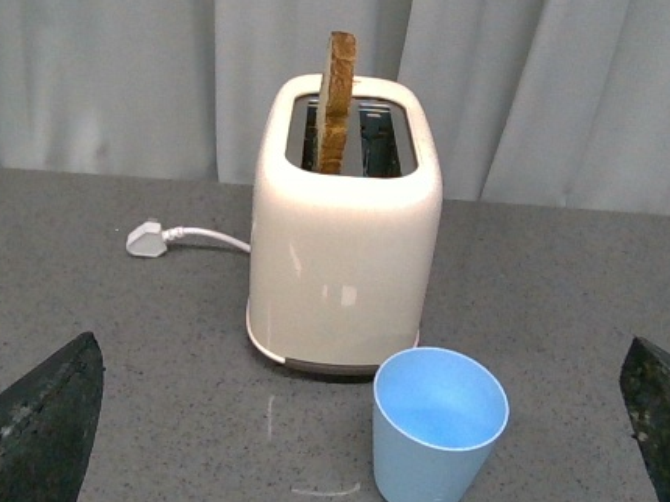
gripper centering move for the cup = Right: 3 inches, down: 9 inches
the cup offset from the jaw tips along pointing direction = 9 inches
